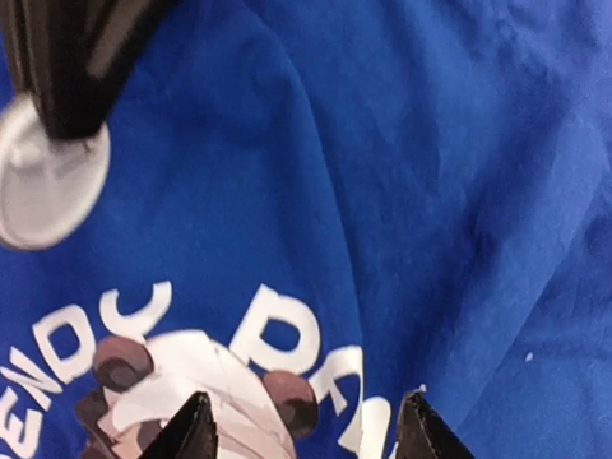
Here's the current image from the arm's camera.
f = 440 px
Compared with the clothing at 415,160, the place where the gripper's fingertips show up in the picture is lower.
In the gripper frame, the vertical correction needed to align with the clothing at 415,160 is 3.3 centimetres up.
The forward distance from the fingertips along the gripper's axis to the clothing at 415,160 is 8.0 centimetres.
